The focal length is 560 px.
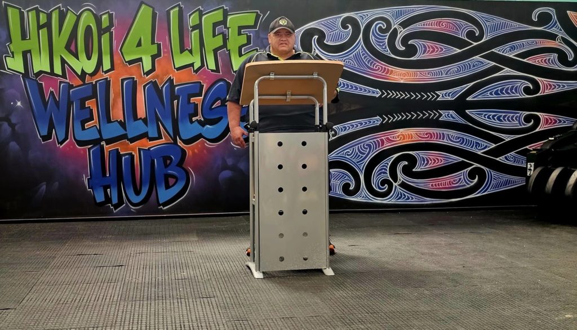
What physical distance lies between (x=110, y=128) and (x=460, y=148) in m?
3.49

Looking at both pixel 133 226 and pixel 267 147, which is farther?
pixel 133 226

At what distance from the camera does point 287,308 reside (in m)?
2.49

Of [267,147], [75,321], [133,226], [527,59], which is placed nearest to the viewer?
[75,321]

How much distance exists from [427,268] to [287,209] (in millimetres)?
891

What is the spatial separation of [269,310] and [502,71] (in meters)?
4.36

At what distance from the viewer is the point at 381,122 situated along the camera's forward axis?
18.4 ft

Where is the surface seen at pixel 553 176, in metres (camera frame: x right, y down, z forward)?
(2.35, 0.10, 4.95)

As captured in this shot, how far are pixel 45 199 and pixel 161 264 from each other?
2.32m

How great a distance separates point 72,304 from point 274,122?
1.56 m

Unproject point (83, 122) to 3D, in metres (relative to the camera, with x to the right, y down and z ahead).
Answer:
(-1.90, -0.40, 5.18)

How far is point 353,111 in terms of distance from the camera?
18.2 feet

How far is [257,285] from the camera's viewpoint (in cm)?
287

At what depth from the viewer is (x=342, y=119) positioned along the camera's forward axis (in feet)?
18.2

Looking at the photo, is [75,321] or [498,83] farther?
[498,83]

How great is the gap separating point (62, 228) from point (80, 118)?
1047 millimetres

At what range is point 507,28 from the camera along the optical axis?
5766mm

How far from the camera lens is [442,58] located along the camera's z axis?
18.6ft

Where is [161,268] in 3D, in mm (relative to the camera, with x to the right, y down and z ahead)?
(-739, 607, 3254)

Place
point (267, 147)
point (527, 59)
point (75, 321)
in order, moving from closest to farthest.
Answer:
point (75, 321) < point (267, 147) < point (527, 59)

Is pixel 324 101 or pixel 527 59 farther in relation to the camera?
pixel 527 59

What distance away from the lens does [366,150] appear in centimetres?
560

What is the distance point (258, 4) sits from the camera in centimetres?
536
